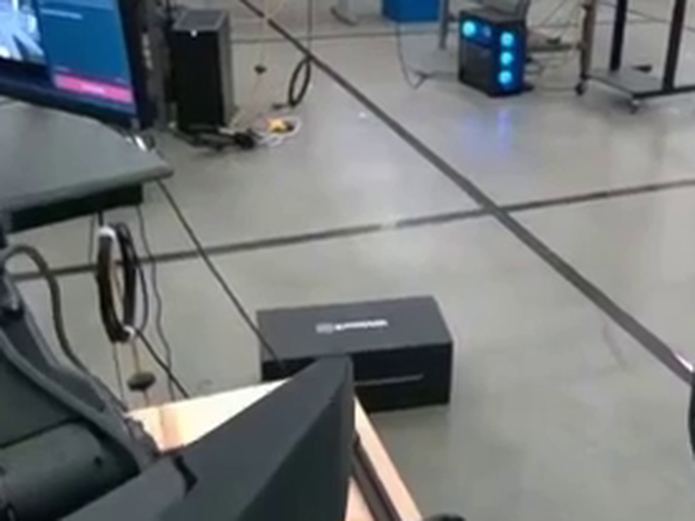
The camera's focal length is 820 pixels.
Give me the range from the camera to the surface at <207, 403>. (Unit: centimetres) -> about 100.3 cm
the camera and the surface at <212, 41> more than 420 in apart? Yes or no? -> no
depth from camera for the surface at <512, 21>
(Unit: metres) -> about 5.005 m
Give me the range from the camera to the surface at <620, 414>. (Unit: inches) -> about 92.5 in
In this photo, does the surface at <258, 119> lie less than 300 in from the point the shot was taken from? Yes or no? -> yes
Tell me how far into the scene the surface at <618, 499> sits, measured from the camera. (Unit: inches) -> about 80.3 in
